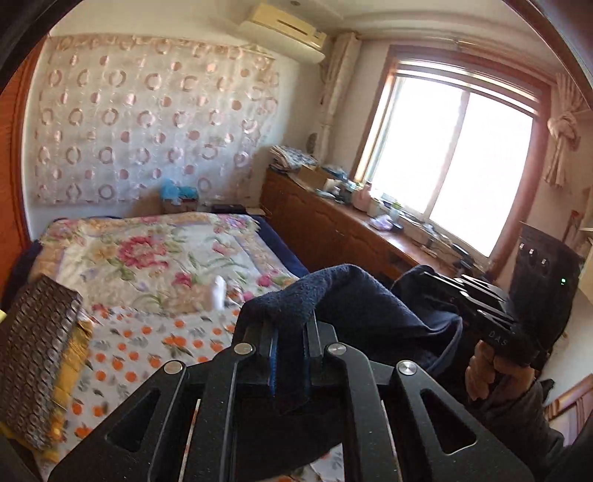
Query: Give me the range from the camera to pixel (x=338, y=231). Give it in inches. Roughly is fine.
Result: Its depth is about 62 inches.
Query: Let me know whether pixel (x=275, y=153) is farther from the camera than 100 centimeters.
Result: yes
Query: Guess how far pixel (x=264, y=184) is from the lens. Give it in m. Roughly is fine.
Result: It's roughly 2.20 meters from the lens.
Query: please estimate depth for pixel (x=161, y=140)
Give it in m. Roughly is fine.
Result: It's about 1.46 meters away.
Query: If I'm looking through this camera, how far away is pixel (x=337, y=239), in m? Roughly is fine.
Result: Pixel (x=337, y=239) sits about 1.59 meters away.
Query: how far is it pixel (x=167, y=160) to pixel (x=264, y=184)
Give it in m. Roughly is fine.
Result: Roughly 0.97 meters.
